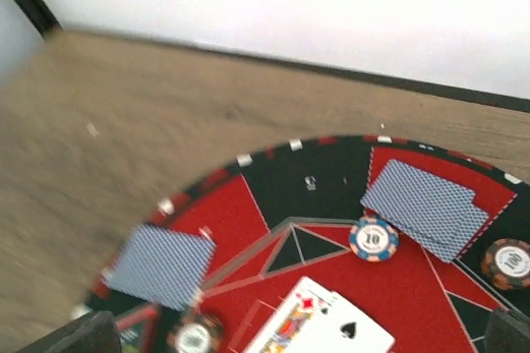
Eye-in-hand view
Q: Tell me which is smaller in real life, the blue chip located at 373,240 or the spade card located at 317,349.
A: the blue chip
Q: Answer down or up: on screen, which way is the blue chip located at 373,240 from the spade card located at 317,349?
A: up
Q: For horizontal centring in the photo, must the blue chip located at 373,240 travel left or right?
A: left
